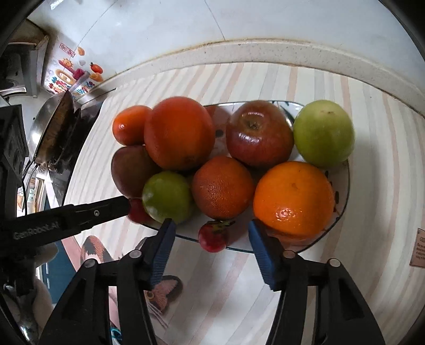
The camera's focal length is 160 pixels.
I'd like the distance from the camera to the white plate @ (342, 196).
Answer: 0.107 m
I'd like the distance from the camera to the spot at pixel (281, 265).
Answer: 0.067 m
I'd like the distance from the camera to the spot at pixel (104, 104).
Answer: 0.424 m
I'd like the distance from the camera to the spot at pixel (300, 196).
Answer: 0.096 m
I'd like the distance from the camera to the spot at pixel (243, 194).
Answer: 0.124 m
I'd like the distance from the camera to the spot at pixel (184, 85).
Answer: 0.271 m
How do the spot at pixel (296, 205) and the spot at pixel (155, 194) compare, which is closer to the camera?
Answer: the spot at pixel (296, 205)
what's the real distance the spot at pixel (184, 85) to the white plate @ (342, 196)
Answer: 0.302 m
